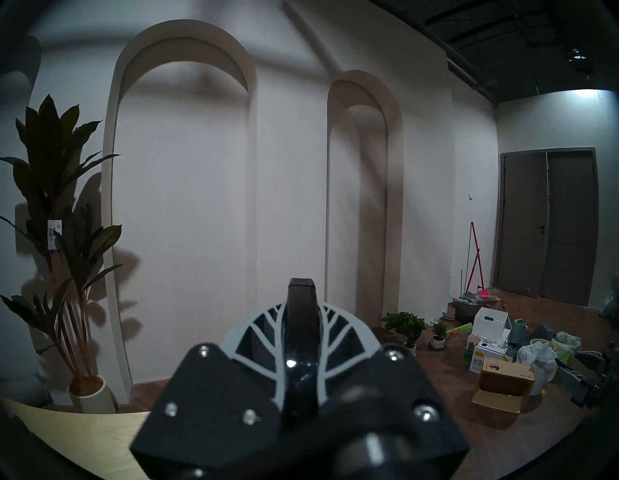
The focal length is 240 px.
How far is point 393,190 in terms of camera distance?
2065mm

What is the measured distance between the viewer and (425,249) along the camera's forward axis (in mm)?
2191

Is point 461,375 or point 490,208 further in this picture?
point 490,208

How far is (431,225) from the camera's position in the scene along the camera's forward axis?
2.208 metres

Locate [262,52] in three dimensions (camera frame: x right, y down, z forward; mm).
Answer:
(-259, -1145, 1317)

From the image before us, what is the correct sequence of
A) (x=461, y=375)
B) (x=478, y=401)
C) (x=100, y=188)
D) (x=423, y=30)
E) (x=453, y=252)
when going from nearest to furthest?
(x=100, y=188) → (x=478, y=401) → (x=461, y=375) → (x=423, y=30) → (x=453, y=252)

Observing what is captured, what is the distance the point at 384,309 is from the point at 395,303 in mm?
159

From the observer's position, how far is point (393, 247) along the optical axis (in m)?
2.095

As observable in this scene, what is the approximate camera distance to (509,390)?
1.072 m

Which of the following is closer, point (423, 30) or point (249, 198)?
point (249, 198)

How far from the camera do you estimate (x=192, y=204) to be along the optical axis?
1390 mm

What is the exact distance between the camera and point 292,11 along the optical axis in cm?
137.8

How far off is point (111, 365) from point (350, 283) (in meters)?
1.763

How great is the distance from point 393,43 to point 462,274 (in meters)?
2.858

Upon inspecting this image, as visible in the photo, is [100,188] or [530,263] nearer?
[100,188]

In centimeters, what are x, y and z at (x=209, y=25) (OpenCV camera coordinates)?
(-56.2, -125.9, 116.2)

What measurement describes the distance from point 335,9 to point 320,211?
1612 mm

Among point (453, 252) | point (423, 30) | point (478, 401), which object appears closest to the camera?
point (478, 401)

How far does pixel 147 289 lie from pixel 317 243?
3.606ft

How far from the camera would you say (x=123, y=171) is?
1.198 metres

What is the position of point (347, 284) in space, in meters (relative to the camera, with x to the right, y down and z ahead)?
(0.374, 0.394, 2.005)

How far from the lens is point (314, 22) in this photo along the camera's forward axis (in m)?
1.465

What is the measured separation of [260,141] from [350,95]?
1.045 m
